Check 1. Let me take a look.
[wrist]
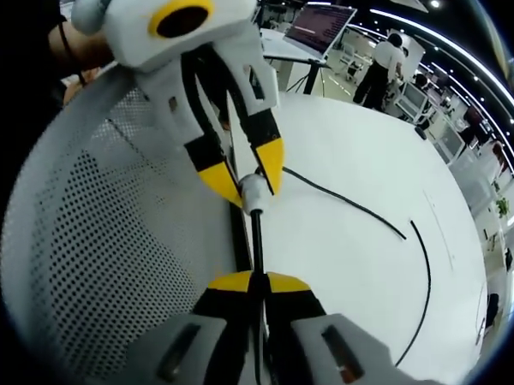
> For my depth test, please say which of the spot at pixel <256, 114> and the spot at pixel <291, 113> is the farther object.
the spot at pixel <291, 113>
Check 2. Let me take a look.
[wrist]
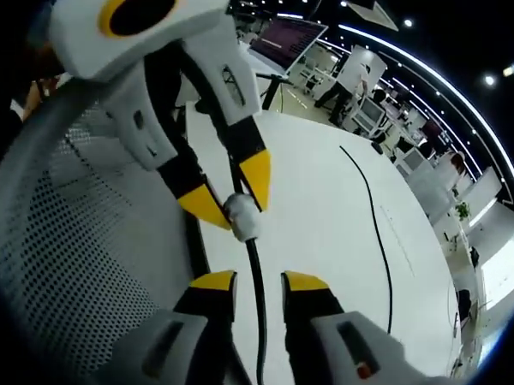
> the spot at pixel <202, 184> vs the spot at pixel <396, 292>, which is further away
the spot at pixel <396, 292>
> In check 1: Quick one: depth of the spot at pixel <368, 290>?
0.226 metres
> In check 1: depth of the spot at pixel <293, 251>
0.254 metres
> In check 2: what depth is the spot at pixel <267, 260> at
0.274 metres
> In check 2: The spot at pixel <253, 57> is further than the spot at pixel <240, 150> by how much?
0.486 metres
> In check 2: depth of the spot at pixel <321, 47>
4.065 metres
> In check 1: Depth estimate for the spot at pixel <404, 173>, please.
0.422 metres
